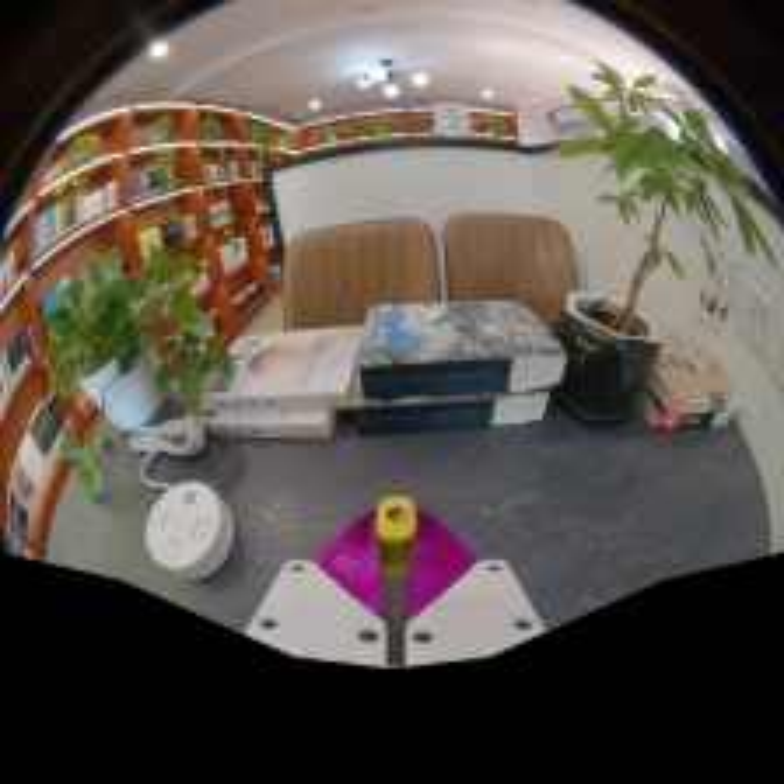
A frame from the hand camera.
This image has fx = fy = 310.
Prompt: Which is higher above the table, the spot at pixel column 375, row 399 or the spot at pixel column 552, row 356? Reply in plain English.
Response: The one that's higher is the spot at pixel column 552, row 356.

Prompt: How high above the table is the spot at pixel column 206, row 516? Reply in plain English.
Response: Measured up from the table, the spot at pixel column 206, row 516 is at 1.2 in.

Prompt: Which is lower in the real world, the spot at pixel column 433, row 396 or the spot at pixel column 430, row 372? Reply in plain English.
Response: The one that's lower is the spot at pixel column 433, row 396.

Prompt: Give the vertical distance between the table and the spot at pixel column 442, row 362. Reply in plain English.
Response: Relative to the table, the height of the spot at pixel column 442, row 362 is 3.2 in.

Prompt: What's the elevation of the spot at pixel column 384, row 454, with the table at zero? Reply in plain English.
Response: The spot at pixel column 384, row 454 is 0.0 in above the table.

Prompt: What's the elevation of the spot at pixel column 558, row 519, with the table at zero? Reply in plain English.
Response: Relative to the table, the height of the spot at pixel column 558, row 519 is 0.0 in.

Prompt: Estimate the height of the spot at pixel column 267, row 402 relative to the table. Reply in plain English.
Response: Measured up from the table, the spot at pixel column 267, row 402 is at 1.5 in.

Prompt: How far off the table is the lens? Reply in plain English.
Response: The camera is 9.4 in above the table.

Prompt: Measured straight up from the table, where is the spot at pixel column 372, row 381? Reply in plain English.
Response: Measured up from the table, the spot at pixel column 372, row 381 is at 2.6 in.

